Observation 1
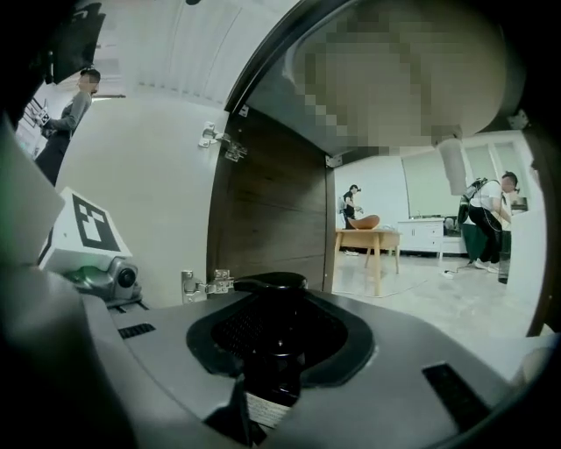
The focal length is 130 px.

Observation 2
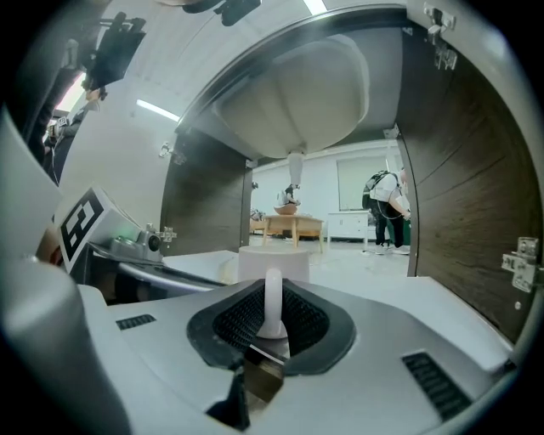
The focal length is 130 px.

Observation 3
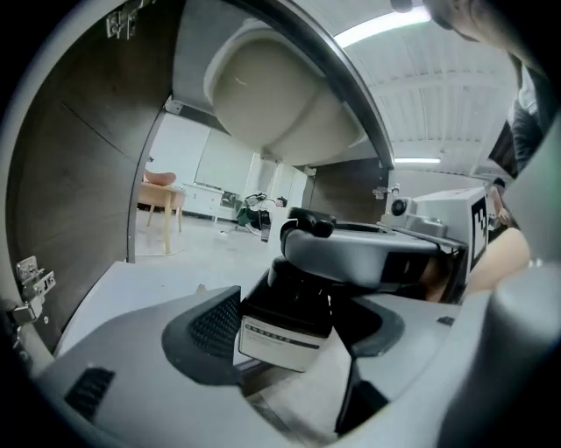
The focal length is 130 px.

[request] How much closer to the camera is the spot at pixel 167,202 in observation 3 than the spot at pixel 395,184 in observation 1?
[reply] 2.039 metres
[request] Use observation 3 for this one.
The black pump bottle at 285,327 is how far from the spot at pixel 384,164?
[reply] Around 0.540 metres
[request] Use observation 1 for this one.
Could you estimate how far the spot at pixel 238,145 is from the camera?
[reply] Around 0.271 metres
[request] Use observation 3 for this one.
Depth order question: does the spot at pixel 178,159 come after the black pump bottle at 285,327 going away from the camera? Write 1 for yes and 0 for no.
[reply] 1
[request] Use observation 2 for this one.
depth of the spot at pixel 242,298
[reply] Around 0.073 metres
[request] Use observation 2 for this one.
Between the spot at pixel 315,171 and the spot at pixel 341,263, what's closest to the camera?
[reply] The spot at pixel 341,263
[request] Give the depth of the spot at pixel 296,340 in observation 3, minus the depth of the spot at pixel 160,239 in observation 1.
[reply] -0.097 metres
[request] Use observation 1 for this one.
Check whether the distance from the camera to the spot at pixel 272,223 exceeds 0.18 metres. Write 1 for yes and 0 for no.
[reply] 1
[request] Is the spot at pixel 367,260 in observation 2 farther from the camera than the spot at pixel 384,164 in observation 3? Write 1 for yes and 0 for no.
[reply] 1
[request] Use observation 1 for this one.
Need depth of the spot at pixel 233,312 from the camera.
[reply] Around 0.064 metres
